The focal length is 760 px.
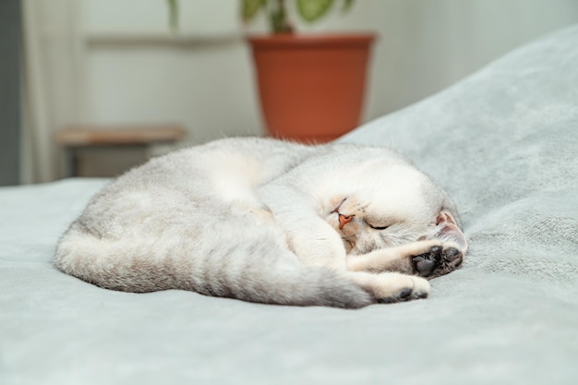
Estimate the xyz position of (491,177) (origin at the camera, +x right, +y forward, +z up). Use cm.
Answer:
(45, 167, 3)

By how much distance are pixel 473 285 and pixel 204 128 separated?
351 centimetres

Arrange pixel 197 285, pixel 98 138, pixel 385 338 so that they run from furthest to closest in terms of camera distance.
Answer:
pixel 98 138
pixel 197 285
pixel 385 338

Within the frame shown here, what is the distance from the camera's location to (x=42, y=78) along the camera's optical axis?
4.06m

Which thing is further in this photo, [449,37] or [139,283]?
[449,37]

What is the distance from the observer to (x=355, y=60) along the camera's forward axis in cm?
383

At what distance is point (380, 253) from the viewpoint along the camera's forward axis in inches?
52.4

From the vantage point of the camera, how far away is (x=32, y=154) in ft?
13.3

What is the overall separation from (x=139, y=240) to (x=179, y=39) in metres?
3.29

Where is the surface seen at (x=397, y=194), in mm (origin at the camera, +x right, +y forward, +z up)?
(213, 1484, -4)

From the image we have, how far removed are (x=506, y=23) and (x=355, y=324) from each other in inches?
111

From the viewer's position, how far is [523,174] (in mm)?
1611

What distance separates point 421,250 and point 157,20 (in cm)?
334

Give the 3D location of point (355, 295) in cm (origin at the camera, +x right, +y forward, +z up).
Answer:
(10, 110, -15)

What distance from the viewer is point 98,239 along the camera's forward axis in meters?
1.34

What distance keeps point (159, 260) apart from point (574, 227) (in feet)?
2.39

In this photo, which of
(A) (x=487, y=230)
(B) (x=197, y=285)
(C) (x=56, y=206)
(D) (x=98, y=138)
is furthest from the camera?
(D) (x=98, y=138)

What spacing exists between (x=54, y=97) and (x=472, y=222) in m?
3.10

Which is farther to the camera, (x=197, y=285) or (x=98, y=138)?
(x=98, y=138)

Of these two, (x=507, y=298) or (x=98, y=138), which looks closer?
(x=507, y=298)

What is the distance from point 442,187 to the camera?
162 centimetres

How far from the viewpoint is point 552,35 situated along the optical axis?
2061mm

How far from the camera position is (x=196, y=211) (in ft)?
4.35
